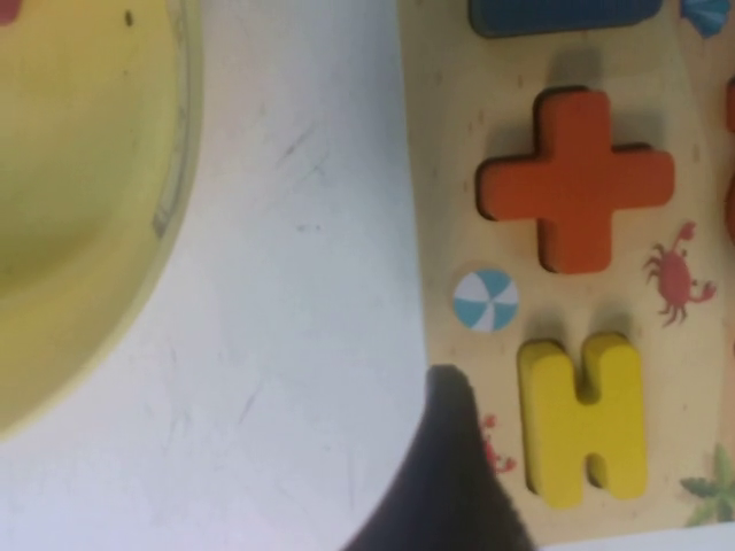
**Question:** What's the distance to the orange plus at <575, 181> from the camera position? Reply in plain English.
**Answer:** Measured from the camera, the orange plus at <575, 181> is 13.0 centimeters away.

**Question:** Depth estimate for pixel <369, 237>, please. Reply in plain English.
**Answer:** The camera sees pixel <369, 237> at a depth of 14.3 centimeters.

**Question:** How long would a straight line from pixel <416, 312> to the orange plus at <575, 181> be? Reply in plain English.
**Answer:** In the real scene, pixel <416, 312> and the orange plus at <575, 181> are separated by 4.1 centimeters, point to point.

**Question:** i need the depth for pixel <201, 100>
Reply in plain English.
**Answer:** The distance from the camera to pixel <201, 100> is 13.3 centimeters.

